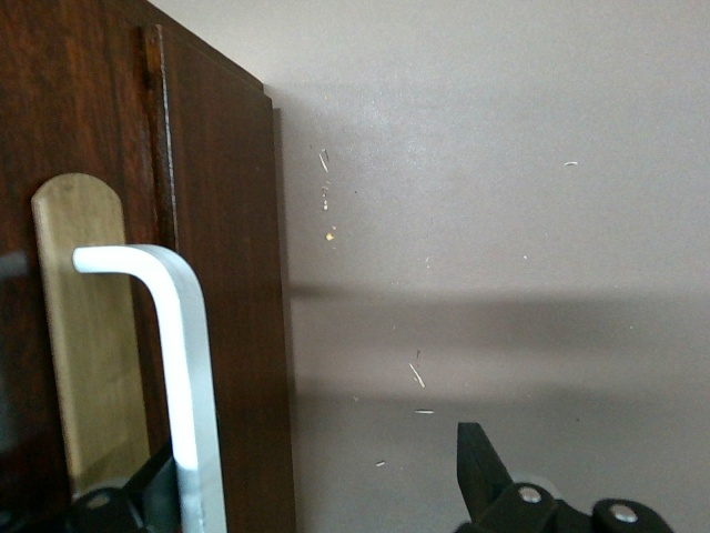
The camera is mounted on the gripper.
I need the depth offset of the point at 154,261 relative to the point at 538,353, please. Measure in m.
approx. -0.132 m
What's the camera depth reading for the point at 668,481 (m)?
approx. 0.242 m
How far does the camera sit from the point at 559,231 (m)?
approx. 0.236 m
